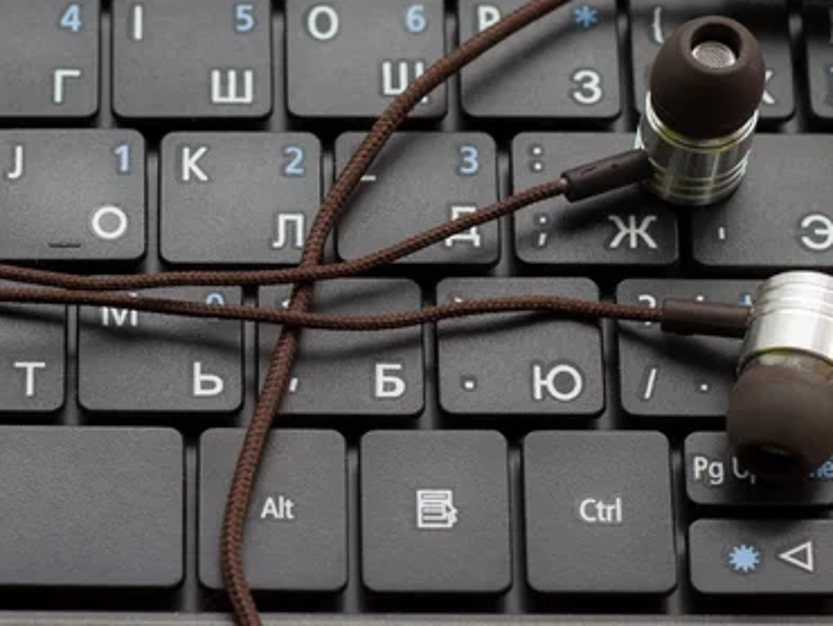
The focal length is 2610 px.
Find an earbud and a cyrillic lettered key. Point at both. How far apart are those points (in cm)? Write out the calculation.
Earbud: pixel (795, 374), depth ≈ 25.1 cm
Cyrillic lettered key: pixel (518, 354), depth ≈ 26.2 cm
Gap across the image ≈ 2.6 cm
Depth gap = 26.2 − 25.1 = 1.1 cm
Straight-line distance = √(gap across the image² + depth gap²) = √(2.6² + 1.1²) = 2.8 cm
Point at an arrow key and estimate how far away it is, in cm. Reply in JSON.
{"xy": [768, 557], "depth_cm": 25.6}
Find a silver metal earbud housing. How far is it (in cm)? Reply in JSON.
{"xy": [807, 327], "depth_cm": 25.3}
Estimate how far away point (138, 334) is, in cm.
26.3
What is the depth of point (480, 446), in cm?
25.9
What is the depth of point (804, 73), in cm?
27.0
